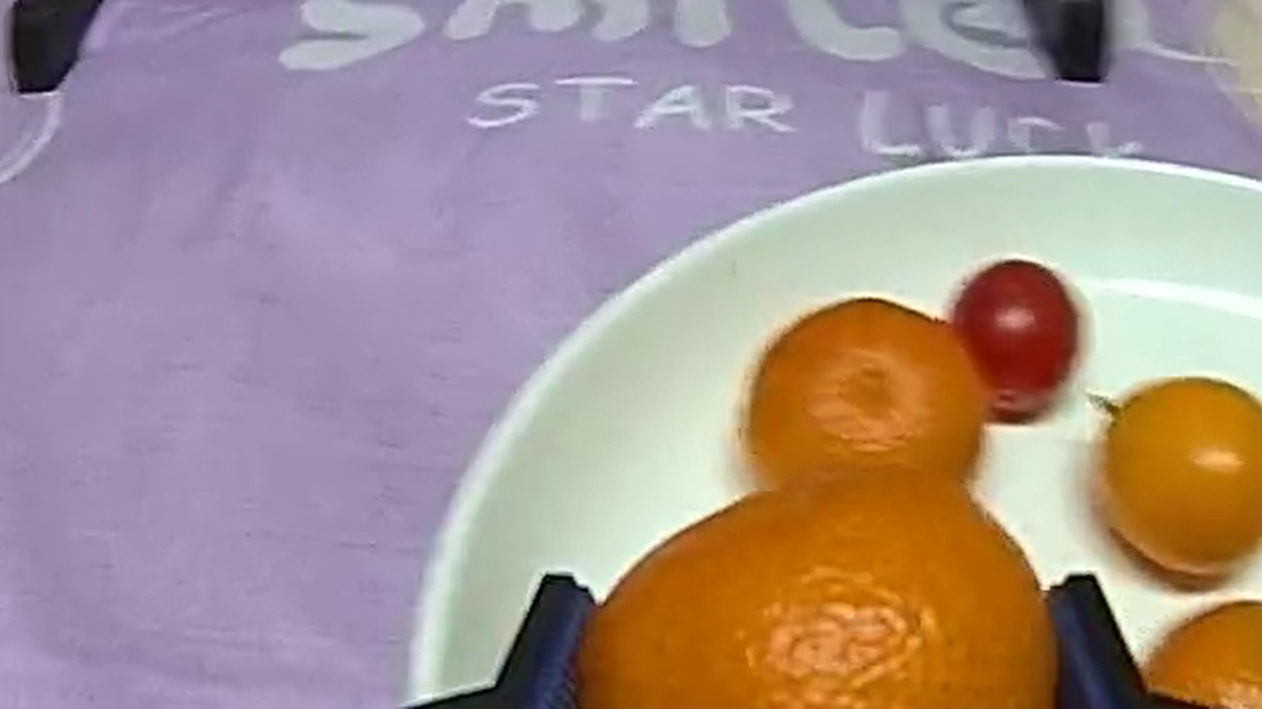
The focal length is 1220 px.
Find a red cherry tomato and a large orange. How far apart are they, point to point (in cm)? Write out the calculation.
Red cherry tomato: at (1015, 315), depth ≈ 23.9 cm
Large orange: at (817, 692), depth ≈ 9.8 cm
Offset across the image ≈ 4.9 cm
Depth offset = 23.9 − 9.8 = 14.1 cm
Distance = √(offset across the image² + depth offset²) = √(4.9² + 14.1²) = 14.9 cm
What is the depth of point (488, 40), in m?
0.348
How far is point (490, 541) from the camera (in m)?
0.185
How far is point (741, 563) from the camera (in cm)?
10.6
